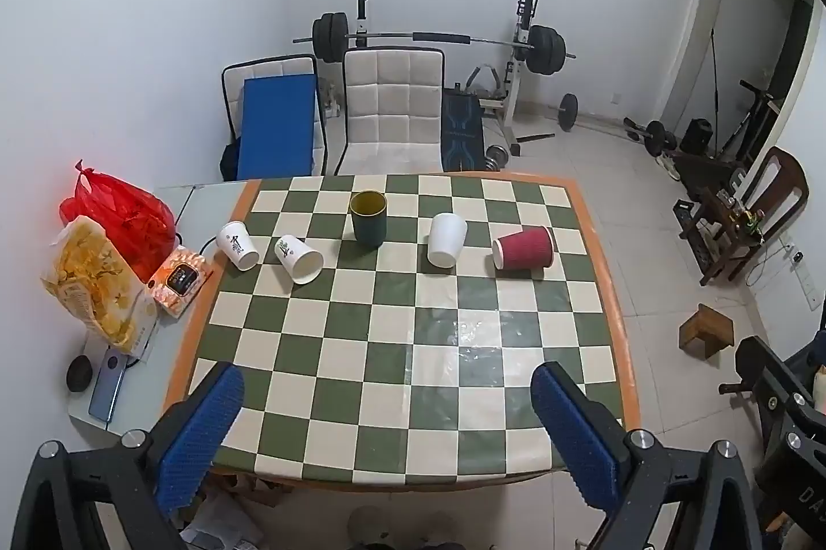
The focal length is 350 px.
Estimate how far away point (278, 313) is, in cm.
65.0
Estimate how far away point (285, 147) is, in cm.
125.3
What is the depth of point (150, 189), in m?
0.876
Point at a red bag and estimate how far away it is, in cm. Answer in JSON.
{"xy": [136, 220], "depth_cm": 63.2}
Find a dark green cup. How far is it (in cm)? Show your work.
Pixel: (368, 204)
Opposite edges: (366, 247), (367, 190)
Span in the image = sqrt((367 - 366)^2 + (247 - 190)^2) = 57 px
Real span: about 11.7 cm
Distance from the camera = focal length * real span / span in the image = 350 * 11.7 / 57 = 71.8 cm
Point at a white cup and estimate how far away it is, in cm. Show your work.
Pixel: (447, 227)
Opposite edges: (441, 267), (451, 213)
Span in the image = sqrt((451 - 441)^2 + (267 - 213)^2) = 55 px
Real span: about 11.0 cm
Distance from the camera = focal length * real span / span in the image = 350 * 11.0 / 55 = 70.0 cm
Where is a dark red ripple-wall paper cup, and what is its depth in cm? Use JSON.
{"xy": [527, 248], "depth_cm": 64.5}
